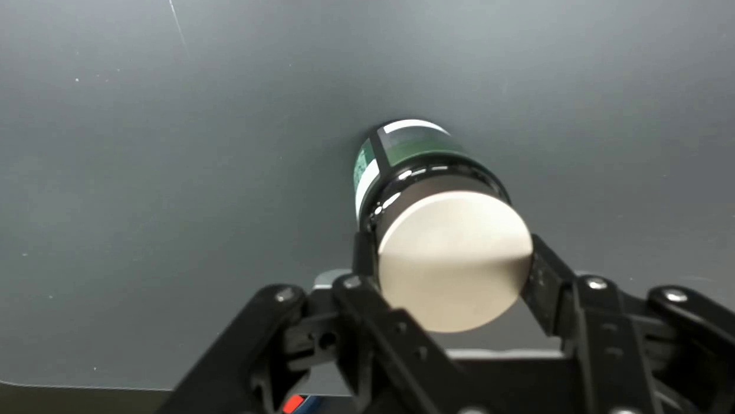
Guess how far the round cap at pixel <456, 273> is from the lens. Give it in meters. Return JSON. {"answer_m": 0.147}
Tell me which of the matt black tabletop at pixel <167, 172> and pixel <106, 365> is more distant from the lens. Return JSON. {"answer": "pixel <106, 365>"}
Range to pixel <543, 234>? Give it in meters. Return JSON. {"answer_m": 0.280}
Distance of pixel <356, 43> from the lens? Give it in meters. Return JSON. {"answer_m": 0.231}
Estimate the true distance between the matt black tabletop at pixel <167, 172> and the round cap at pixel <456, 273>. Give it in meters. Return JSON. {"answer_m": 0.183}
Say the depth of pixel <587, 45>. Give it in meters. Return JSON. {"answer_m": 0.238}
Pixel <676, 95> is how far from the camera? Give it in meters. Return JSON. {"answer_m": 0.252}
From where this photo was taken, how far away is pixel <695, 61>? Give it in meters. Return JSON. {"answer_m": 0.245}
